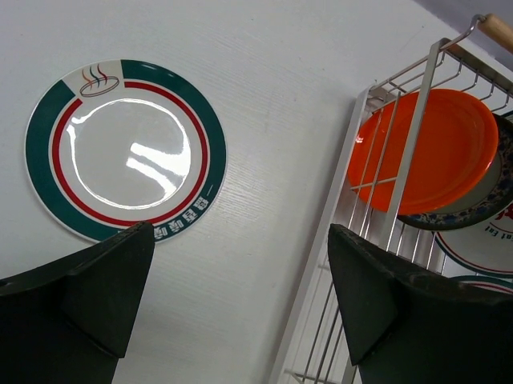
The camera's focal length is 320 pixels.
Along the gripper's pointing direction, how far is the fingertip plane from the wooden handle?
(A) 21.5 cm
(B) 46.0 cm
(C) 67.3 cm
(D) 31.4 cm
(A)
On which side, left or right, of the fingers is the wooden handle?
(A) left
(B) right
(B)
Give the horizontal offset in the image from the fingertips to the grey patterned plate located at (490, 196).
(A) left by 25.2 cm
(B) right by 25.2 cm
(B)
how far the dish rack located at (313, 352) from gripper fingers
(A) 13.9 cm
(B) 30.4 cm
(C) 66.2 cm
(B)
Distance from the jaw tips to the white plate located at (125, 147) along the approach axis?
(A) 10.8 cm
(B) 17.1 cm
(B)
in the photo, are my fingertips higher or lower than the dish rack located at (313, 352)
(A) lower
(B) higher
(B)
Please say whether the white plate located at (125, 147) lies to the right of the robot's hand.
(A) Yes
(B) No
(B)
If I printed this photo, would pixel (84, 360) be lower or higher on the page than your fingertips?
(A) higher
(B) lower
(B)
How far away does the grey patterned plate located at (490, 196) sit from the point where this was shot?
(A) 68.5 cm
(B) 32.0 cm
(B)
